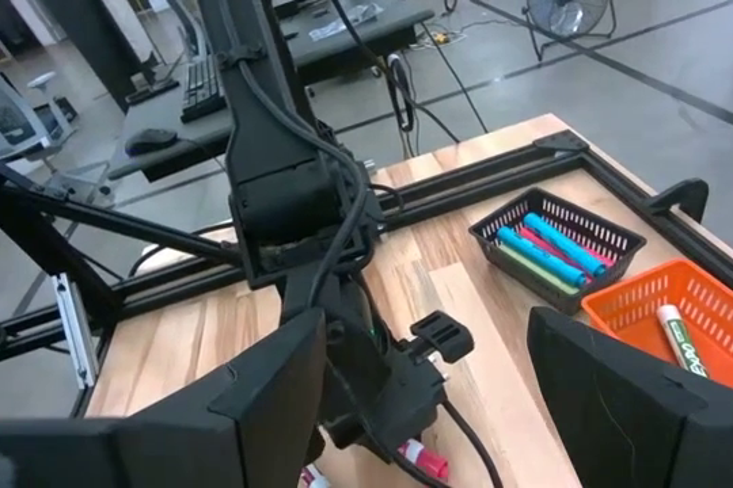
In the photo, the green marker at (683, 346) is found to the right of the gripper.
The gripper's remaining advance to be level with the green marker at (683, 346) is 23.8 cm.
